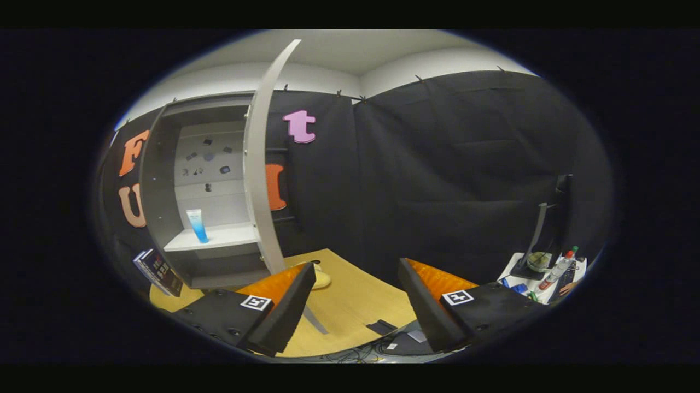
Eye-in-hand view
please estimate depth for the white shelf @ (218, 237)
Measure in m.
That's 0.488 metres.

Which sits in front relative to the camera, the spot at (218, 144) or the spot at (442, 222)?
Pretty sure it's the spot at (218, 144).

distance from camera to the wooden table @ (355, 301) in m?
Approximately 0.570 metres.

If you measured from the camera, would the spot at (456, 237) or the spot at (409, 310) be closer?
The spot at (409, 310).

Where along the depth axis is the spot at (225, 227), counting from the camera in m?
I'd estimate 0.614 metres.

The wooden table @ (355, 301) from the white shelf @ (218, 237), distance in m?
It comes to 0.561 metres.

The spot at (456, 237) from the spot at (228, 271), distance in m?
1.134 metres or so.

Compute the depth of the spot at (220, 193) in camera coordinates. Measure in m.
I'd estimate 0.634 metres.

